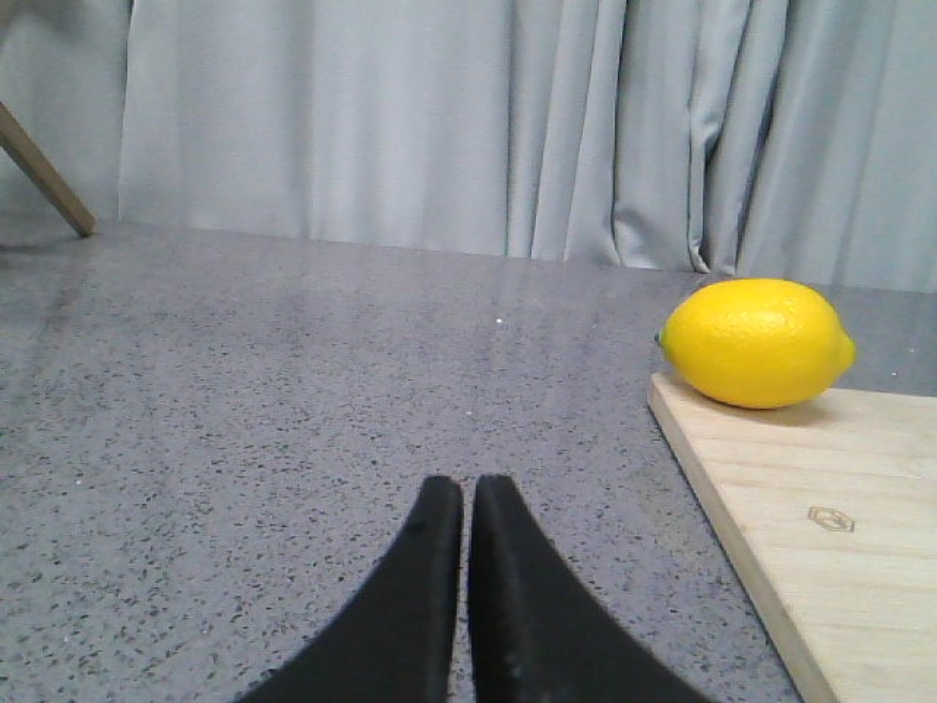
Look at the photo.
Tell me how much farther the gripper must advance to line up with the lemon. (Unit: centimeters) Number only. 21.5
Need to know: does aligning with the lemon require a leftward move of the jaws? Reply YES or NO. NO.
